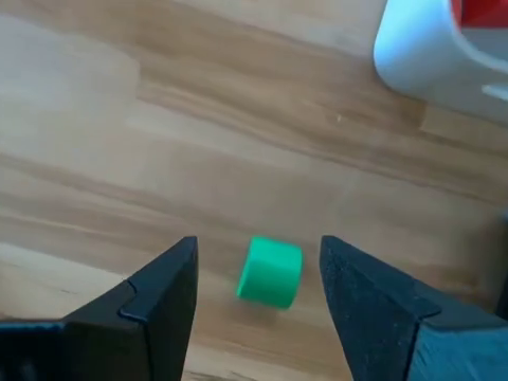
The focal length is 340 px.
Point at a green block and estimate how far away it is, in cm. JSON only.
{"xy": [269, 272], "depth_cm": 19.3}
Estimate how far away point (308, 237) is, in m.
0.212
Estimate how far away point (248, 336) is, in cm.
21.8
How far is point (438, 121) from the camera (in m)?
0.206
